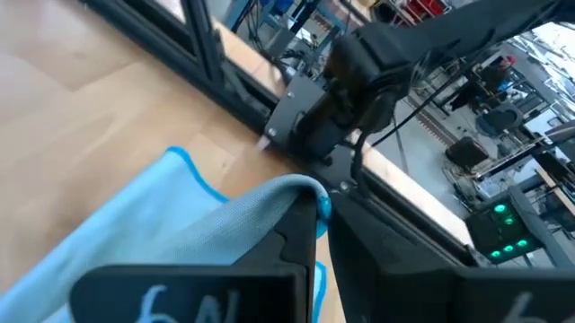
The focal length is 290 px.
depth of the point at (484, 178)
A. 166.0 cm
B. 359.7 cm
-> B. 359.7 cm
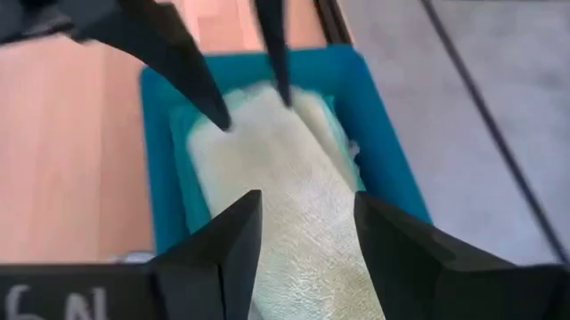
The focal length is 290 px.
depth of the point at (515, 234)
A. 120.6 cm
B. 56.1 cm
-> A. 120.6 cm
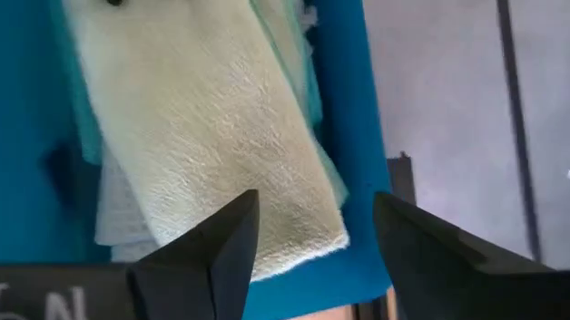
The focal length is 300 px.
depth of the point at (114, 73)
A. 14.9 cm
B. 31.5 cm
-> A. 14.9 cm
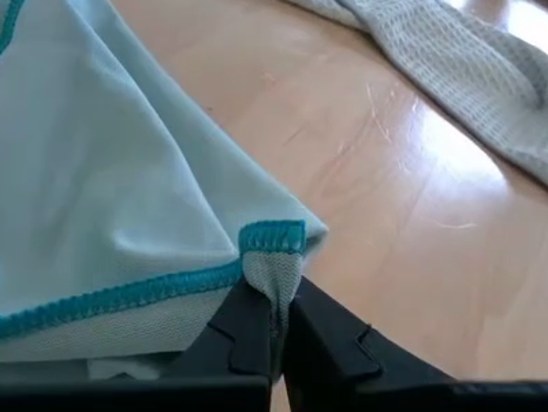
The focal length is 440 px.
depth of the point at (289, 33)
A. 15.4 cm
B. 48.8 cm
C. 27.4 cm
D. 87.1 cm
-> C. 27.4 cm
